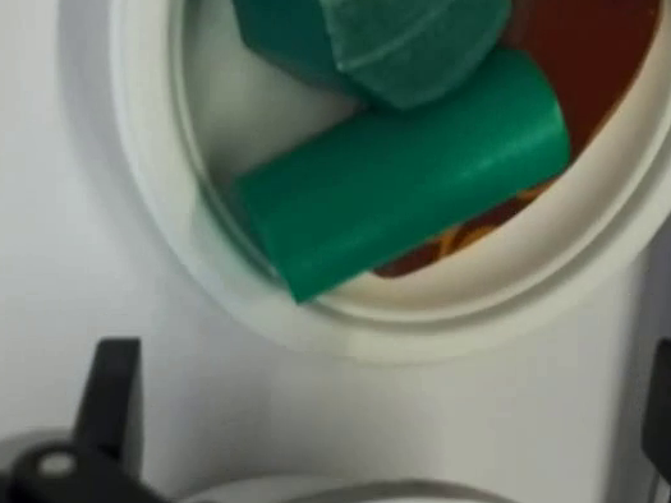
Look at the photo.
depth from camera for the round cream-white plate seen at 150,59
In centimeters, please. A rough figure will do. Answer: Roughly 18 centimeters.
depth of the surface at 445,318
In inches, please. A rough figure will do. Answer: Roughly 9 inches from the viewpoint.
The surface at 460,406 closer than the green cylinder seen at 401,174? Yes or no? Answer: No
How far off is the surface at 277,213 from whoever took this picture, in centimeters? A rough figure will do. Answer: About 19 centimeters from the camera.
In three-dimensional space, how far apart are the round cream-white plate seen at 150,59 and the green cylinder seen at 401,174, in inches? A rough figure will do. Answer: That's roughly 2 inches.
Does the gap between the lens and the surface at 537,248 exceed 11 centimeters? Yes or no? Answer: Yes
